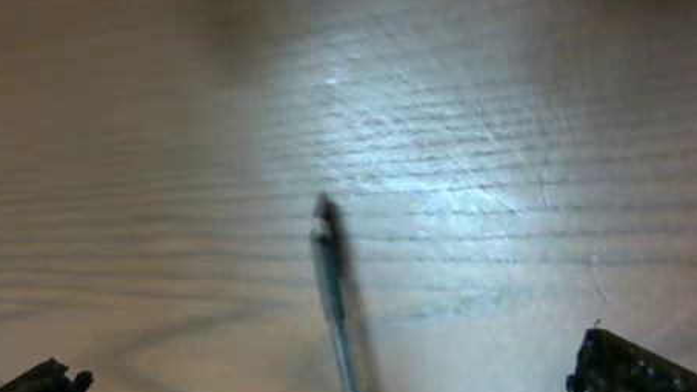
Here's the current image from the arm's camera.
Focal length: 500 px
How far are the point at (576, 337) and the point at (586, 358) from each other in inches? Answer: roughly 2.9 in
Is the point at (576, 337) less than 5 in from the camera? Write 1 for yes and 0 for no. Answer: 0
Which sits further from the lens, the point at (273, 94) or the point at (586, 358)? Answer: the point at (273, 94)
How far do you reckon the point at (613, 263) is from the point at (228, 368) in inches? Answer: roughly 5.7 in
Looking at this photo, what's the depth of the point at (313, 378) in inches? Answer: roughly 7.6 in
